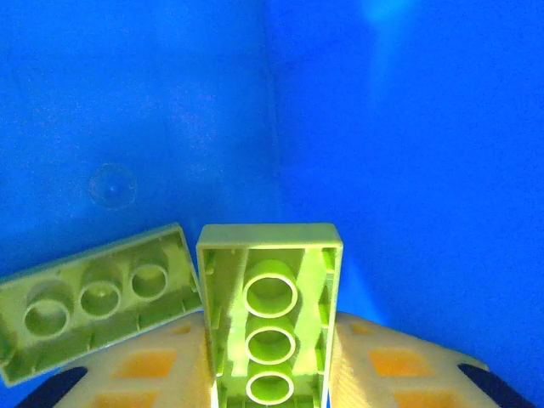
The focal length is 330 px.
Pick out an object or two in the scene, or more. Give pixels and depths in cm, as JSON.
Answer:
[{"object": "held green lego", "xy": [270, 340], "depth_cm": 8.8}]

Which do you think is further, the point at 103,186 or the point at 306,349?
the point at 103,186

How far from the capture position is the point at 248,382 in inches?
3.48

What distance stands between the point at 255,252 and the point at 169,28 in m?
0.09

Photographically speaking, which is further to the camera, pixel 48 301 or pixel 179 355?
pixel 48 301

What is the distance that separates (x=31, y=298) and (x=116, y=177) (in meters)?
0.04

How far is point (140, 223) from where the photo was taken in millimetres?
120

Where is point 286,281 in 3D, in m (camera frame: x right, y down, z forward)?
(0.004, 0.017, 0.076)

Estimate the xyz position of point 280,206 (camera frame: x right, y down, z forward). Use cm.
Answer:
(0.5, 0.1, 13.9)

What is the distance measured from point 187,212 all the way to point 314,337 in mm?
66

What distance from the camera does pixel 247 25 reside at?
0.12 metres

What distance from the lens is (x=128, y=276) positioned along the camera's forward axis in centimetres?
11.1

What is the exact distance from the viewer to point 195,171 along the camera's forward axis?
12.4 cm

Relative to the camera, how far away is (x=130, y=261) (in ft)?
0.36

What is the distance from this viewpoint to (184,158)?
0.402 feet

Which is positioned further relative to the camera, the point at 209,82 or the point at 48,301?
the point at 209,82

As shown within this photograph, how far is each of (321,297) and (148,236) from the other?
0.06 meters

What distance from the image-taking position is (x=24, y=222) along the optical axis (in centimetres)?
10.6
